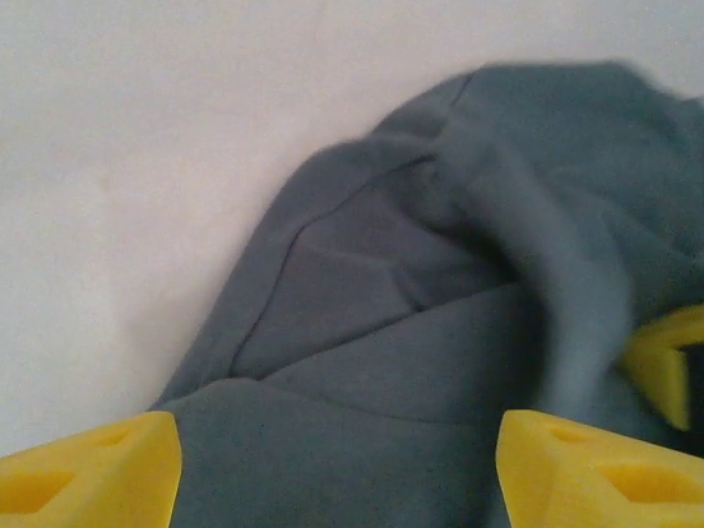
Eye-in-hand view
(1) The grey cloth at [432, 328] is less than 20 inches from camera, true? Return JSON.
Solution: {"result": true}
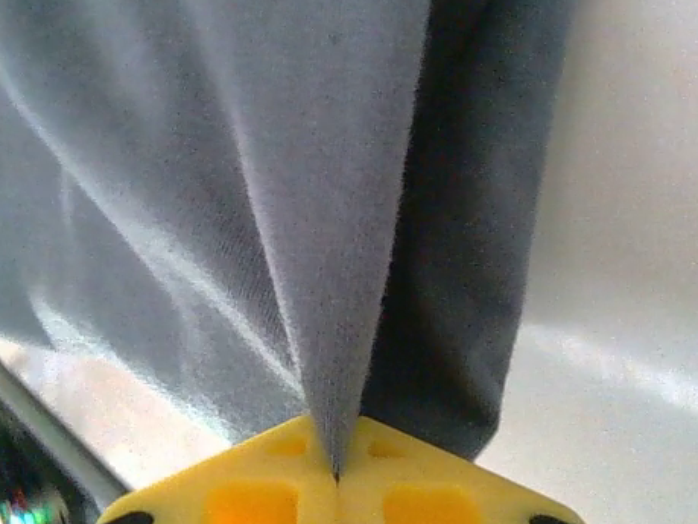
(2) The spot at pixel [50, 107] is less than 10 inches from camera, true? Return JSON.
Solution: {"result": true}
